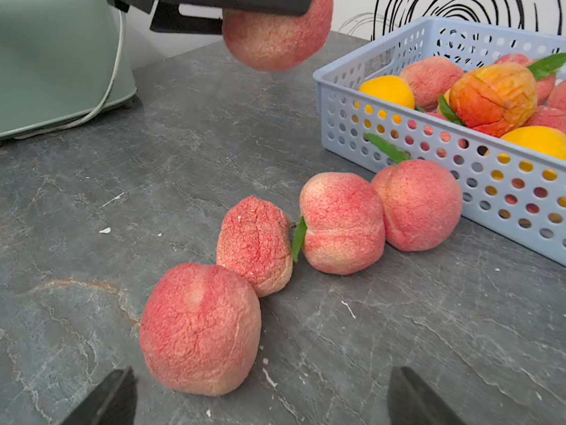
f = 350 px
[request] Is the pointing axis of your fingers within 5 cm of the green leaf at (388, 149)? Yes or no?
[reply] no
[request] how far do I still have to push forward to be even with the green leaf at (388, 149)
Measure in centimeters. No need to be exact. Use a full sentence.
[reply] The forward distance from the fingertips along the gripper's axis to the green leaf at (388, 149) is 21 cm.
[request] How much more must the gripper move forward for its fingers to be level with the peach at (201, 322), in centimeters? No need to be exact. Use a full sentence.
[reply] Counting only the direction the gripper points, the peach at (201, 322) is ahead of the jaw tips by 8 cm.
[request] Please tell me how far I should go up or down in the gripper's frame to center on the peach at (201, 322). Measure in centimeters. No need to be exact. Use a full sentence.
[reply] The TCP, moving up or down in gripper coordinates to center on the peach at (201, 322), needs to go 6 cm down.
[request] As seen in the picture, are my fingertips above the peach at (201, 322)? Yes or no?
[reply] No.
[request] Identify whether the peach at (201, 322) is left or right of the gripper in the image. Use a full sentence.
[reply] Relative to the end effector, the peach at (201, 322) falls on the left.
